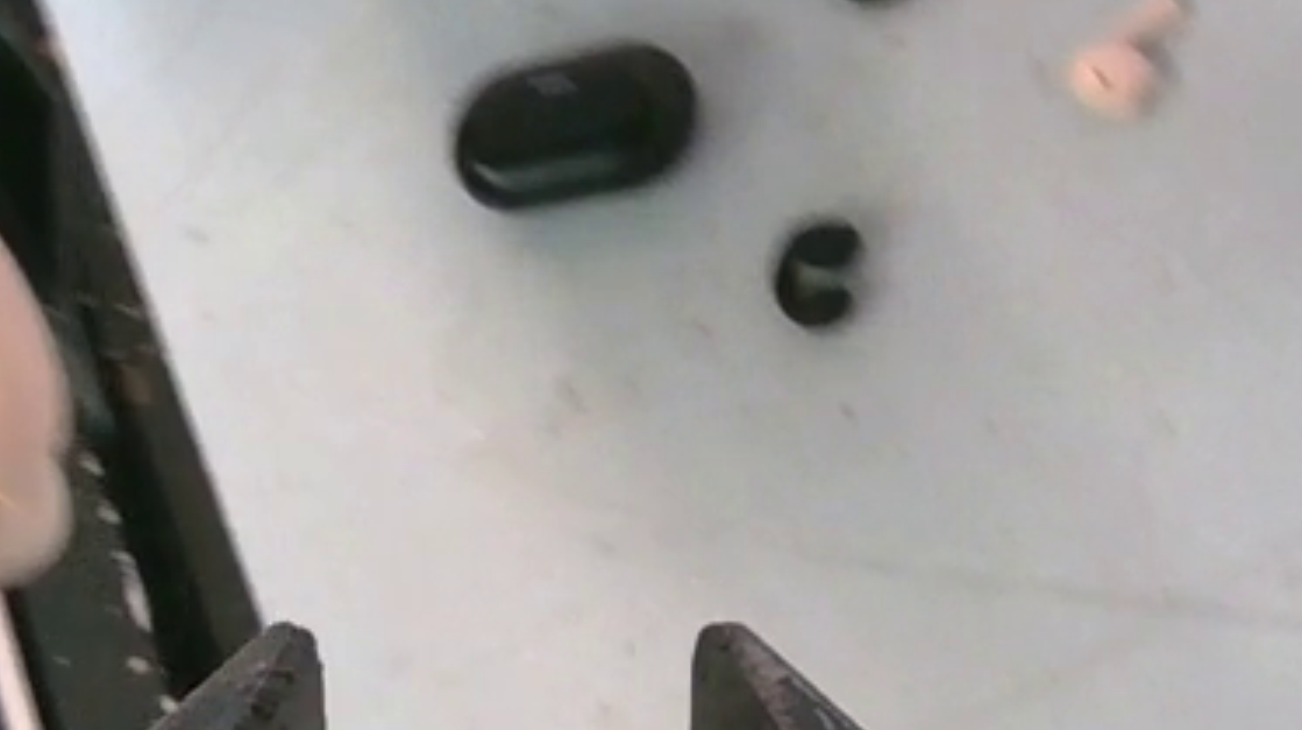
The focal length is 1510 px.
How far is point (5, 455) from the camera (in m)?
0.213
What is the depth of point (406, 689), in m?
0.393
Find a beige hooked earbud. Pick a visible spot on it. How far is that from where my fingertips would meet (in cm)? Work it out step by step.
Where the fingertips would meet: at (501, 654), depth ≈ 14.9 cm
Beige hooked earbud: at (1118, 71), depth ≈ 33.7 cm
Ahead = object depth − fingertip depth = 33.7 − 14.9 = 18.8 cm
Right of the fingertips ≈ 13.8 cm
Down from the fingertips ≈ -10.8 cm
Distance = √(ahead² + right² + down²) = √(18.8² + 13.8² + (-10.8)²) = 25.7 cm
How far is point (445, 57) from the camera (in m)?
0.424
